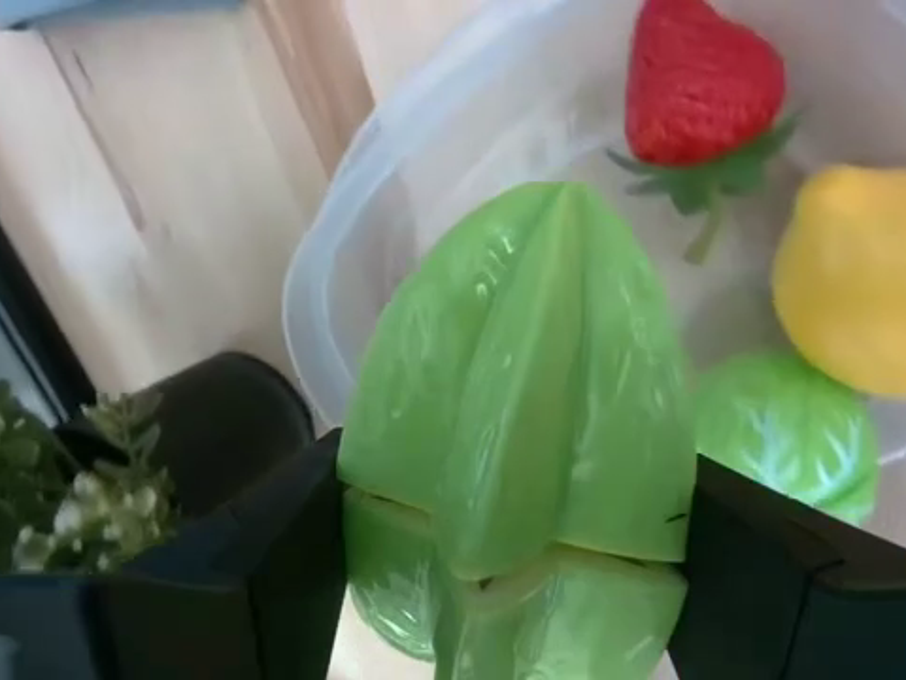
If someone slid the yellow fruit at (901, 252) over to the red strawberry at (708, 72), would it travel up or down in the frame? Answer in JSON.
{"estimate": "up"}
With respect to the image's vertical axis, is the yellow fruit at (901, 252) displaced down or up from the green fruit at (784, 425)? Answer in JSON.
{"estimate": "up"}
Please say whether the yellow fruit at (901, 252) appears left or right of the red strawberry at (708, 72) in the photo. Answer in JSON.
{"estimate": "right"}
What lateral direction should the gripper take to approach the green fruit at (784, 425)? Answer in JSON.
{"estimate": "right"}
